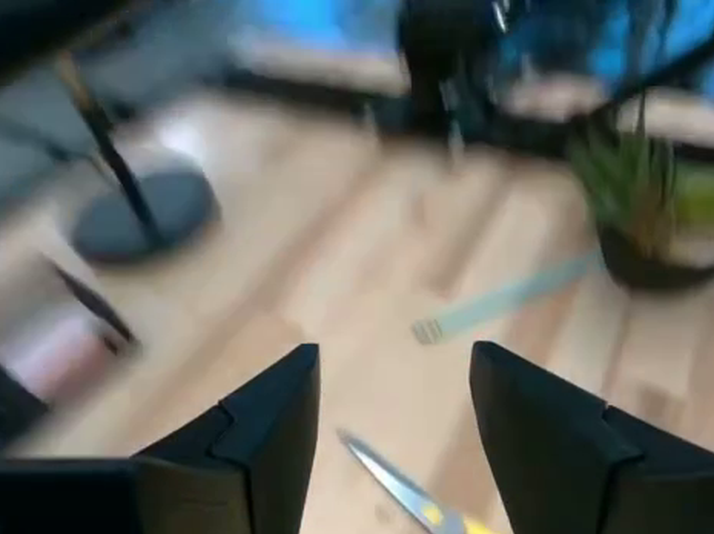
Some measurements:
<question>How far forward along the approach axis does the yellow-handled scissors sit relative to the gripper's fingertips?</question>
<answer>12.6 centimetres.</answer>
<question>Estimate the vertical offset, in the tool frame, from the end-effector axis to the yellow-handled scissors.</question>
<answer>Down: 18.0 centimetres.</answer>
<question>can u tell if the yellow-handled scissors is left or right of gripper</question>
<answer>Right.</answer>
